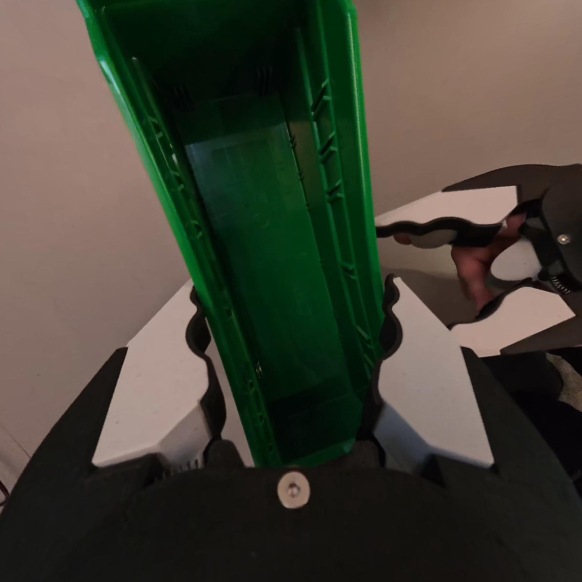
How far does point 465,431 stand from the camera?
6.0 cm

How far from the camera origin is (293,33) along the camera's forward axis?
0.512 feet

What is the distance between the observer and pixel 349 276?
0.175m

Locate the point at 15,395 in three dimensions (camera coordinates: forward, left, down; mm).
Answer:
(284, 288, 111)

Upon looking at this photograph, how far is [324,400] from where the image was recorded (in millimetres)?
242

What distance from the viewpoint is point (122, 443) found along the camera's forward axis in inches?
2.34

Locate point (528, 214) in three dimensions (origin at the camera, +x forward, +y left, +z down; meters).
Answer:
(0.170, -0.151, -0.048)

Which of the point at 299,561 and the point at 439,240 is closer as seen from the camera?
the point at 299,561

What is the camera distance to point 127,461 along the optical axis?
0.056 m

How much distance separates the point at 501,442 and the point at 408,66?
0.367 m

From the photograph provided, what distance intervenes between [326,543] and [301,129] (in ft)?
0.686

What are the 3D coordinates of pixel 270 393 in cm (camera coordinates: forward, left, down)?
(23.5, 1.8, 9.2)

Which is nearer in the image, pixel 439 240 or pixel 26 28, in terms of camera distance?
pixel 439 240

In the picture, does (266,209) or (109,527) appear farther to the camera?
(266,209)

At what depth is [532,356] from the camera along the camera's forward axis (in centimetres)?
42.5

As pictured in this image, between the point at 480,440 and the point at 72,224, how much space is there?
0.340 m

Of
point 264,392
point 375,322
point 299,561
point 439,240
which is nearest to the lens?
point 299,561

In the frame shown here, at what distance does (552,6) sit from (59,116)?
52.4 centimetres

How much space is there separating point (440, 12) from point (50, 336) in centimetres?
52.4

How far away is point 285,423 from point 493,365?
35.6 centimetres

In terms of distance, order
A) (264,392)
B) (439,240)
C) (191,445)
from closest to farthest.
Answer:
(191,445), (439,240), (264,392)

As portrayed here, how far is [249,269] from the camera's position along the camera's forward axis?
21.6cm

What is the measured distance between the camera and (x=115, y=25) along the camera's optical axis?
0.127 metres
